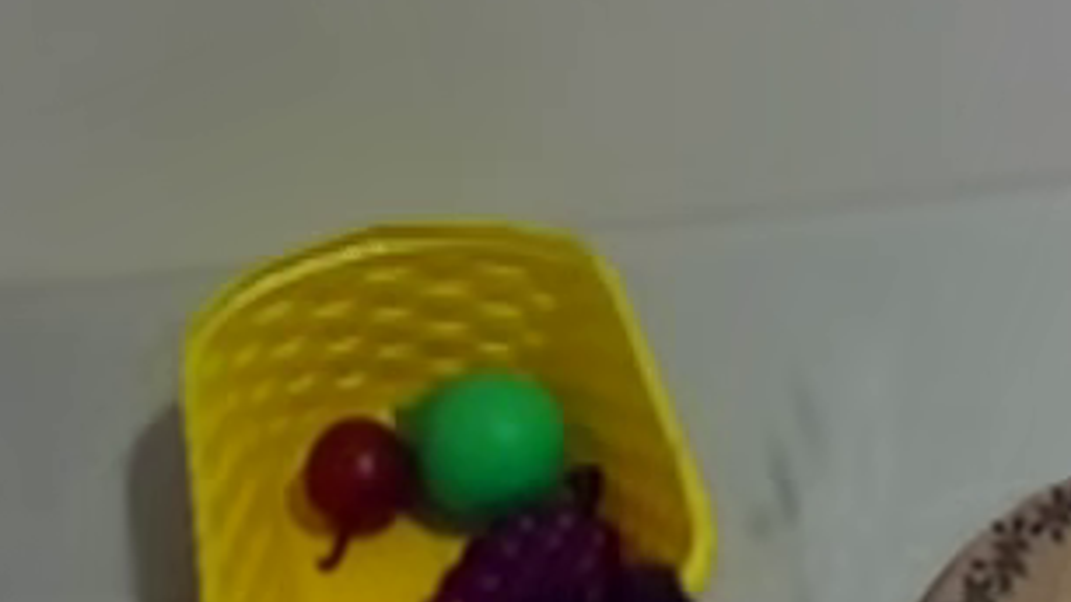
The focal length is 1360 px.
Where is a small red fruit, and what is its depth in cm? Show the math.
Location: (362, 467)
Endpoints: (348, 422), (369, 532)
Span in the image = sqrt((369 - 348)^2 + (532 - 422)^2) = 112 px
Real span: about 4.9 cm
Distance = focal length * real span / span in the image = 1360 * 4.9 / 112 = 59.5 cm
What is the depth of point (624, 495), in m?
0.549
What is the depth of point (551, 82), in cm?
69.1
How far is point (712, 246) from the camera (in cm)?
74.1
